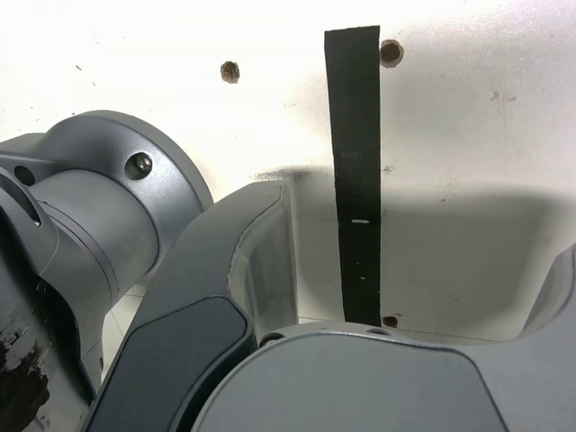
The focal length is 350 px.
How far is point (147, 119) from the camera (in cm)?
16.8
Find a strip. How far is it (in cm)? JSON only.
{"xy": [351, 49], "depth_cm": 13.0}
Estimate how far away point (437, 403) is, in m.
0.05
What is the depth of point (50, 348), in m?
0.12
